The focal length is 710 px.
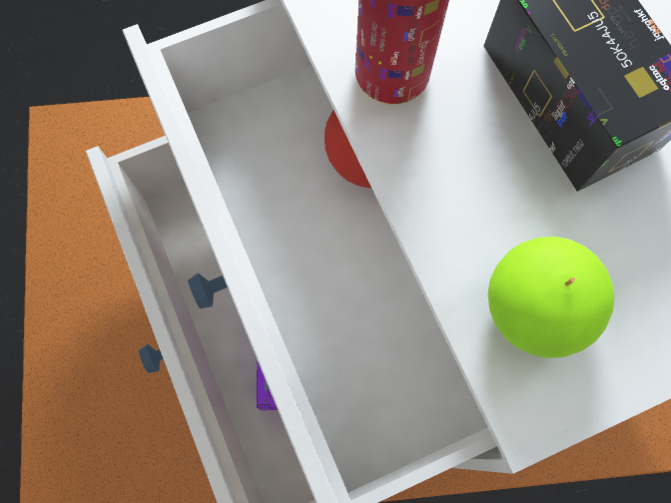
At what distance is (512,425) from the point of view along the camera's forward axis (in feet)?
1.44

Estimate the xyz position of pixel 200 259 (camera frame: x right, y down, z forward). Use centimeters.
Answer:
(-14.5, 0.9, 76.4)

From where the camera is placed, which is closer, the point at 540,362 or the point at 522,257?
the point at 522,257

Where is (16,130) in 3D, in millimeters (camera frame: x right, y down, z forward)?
(-853, -324, 1914)

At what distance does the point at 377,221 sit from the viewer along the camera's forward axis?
2.046 ft

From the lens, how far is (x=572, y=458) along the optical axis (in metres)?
0.86

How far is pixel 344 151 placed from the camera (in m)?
0.57

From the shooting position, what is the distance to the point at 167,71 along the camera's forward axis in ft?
1.79

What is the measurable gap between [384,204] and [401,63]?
0.09m

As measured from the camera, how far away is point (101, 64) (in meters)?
1.97

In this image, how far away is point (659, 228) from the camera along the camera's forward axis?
47.3cm

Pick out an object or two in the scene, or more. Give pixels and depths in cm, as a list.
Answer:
- box [593,81]: 42.3 cm

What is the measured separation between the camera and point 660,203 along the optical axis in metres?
0.48

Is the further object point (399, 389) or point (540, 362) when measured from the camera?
point (399, 389)

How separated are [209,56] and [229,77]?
0.04 metres

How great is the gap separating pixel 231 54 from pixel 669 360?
40.6 cm

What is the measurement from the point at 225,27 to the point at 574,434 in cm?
39.0
